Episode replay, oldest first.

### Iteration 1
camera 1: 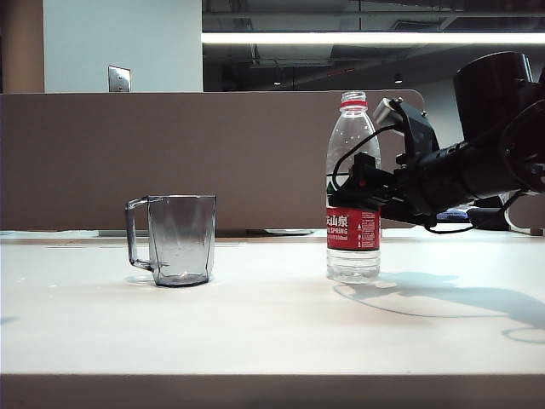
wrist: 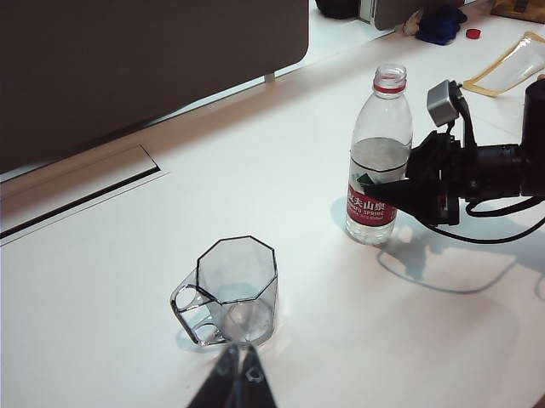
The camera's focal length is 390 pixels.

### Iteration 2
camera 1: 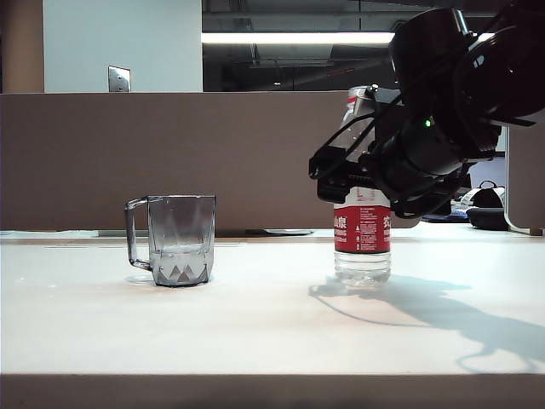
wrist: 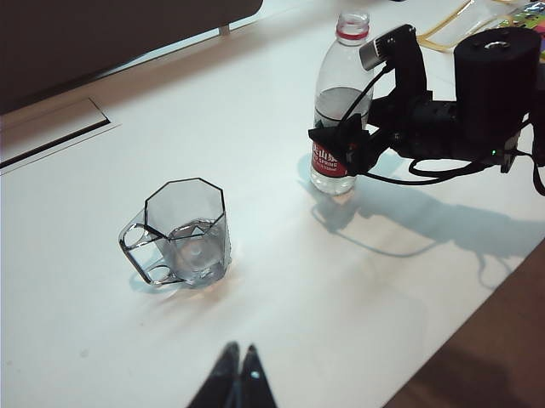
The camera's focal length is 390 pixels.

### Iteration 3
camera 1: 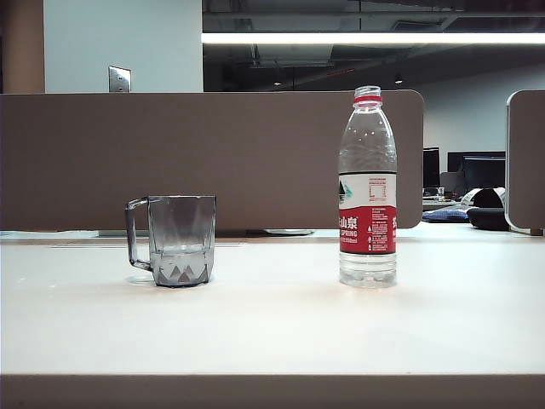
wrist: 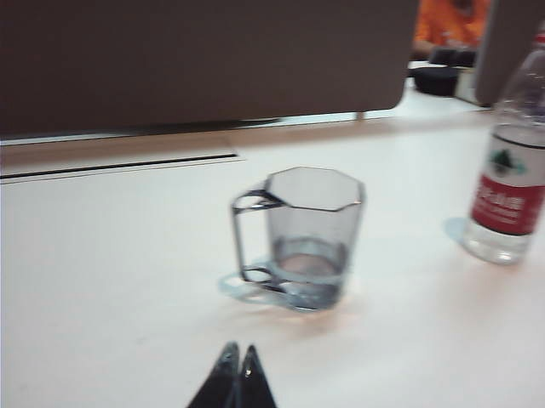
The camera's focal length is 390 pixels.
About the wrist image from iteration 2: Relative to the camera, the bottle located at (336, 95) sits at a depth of 41.1 centimeters.
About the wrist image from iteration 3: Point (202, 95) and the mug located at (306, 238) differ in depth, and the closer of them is the mug located at (306, 238).
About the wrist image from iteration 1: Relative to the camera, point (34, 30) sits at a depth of 53.3 centimeters.
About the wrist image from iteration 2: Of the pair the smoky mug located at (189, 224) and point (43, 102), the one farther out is point (43, 102).
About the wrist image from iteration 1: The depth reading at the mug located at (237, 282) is 44.3 centimeters.
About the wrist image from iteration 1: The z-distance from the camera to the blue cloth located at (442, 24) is 94.8 centimeters.
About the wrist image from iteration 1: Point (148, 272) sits 50.3 centimeters from the camera.
